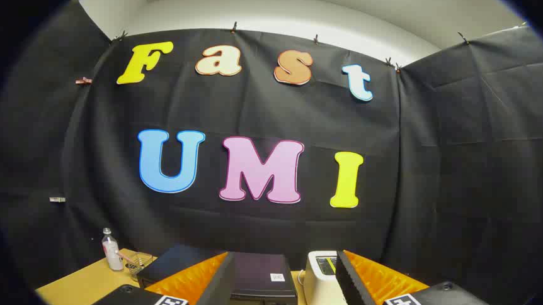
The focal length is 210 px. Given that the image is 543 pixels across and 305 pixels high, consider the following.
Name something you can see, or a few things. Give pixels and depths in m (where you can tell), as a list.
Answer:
- white cap (106, 231)
- white pop-up toaster (321, 281): 0.388 m
- little wire basket (139, 261)

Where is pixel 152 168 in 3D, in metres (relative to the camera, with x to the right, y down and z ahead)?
(-0.526, 0.066, 0.798)

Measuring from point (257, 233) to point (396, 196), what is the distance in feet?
2.546

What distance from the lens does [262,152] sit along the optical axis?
90.8 centimetres

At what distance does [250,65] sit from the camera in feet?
3.185

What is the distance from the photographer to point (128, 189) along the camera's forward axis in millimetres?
748

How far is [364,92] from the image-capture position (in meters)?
1.034

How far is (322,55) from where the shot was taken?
3.457 feet

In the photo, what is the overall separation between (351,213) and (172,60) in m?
1.299

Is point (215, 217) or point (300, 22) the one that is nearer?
point (215, 217)

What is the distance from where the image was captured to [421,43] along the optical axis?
1.216 metres

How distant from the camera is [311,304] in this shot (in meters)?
0.397

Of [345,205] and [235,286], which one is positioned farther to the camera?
[345,205]

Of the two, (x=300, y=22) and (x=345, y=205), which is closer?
(x=345, y=205)

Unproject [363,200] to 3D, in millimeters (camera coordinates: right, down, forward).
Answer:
(462, 273, 934)

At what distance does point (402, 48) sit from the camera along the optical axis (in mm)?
1168

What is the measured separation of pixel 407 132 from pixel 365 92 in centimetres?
35.5

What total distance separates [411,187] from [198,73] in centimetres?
128.6
